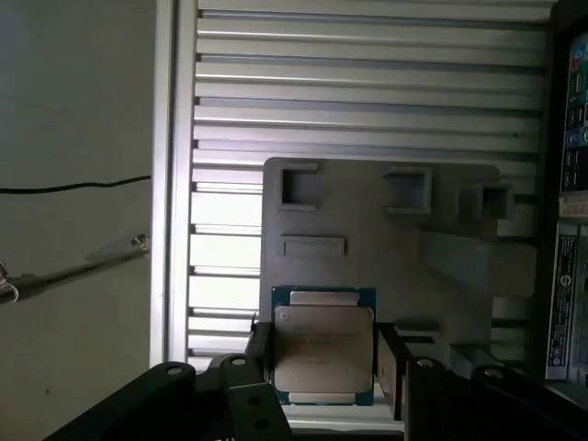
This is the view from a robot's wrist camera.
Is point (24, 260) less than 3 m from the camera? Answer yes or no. Yes.
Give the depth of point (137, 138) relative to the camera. 116.9 cm.
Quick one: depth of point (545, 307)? 32.4 cm.
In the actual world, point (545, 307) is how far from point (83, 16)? 143.3 cm.
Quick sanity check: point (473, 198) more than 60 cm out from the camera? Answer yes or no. No.
